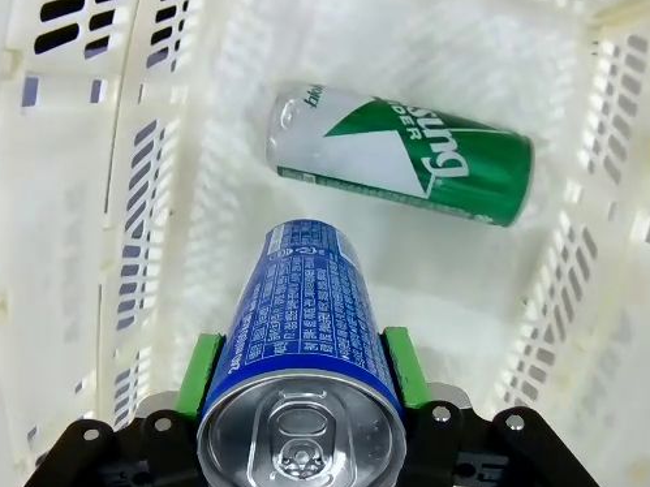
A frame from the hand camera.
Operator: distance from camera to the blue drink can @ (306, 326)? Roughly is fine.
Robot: 12 centimeters
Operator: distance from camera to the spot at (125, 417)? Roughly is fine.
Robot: 28 centimeters
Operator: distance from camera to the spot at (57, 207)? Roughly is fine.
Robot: 16 centimeters
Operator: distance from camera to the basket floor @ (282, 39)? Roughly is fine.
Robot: 26 centimeters
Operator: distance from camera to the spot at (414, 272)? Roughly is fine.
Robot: 29 centimeters
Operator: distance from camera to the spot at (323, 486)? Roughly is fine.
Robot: 11 centimeters
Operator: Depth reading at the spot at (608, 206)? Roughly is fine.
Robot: 20 centimeters
